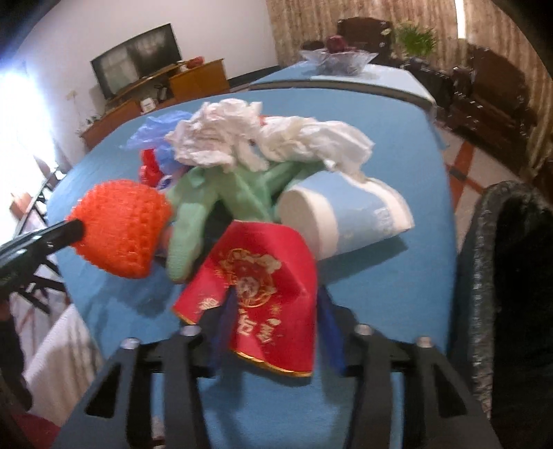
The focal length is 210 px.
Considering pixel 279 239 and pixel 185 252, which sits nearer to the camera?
pixel 279 239

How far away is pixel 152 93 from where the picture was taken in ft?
6.511

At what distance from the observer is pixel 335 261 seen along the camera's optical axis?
0.481 feet

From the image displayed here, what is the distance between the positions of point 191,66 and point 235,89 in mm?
837

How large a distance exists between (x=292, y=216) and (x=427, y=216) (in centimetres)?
12.6

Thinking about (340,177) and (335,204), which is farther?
(340,177)

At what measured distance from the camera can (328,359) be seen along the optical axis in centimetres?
10.7

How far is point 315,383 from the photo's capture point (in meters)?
0.100

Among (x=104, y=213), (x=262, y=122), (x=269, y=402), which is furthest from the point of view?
(x=262, y=122)

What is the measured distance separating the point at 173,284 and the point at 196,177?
3.58 inches

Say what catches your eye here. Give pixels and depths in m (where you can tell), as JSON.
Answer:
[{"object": "red packet", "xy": [263, 276], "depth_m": 0.113}, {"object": "green glove", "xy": [207, 207], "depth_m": 0.155}, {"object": "paper cup", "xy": [346, 214], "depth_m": 0.122}, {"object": "black-lined bin", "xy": [484, 242]}]

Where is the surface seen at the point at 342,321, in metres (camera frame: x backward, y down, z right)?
(-0.080, 0.036, 0.027)

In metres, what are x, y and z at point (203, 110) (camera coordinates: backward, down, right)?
(-0.132, -0.094, -0.054)

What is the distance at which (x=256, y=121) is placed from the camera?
0.479 ft

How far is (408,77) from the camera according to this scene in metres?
0.541

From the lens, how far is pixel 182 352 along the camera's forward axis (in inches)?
2.37

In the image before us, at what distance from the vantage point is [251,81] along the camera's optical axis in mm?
2951
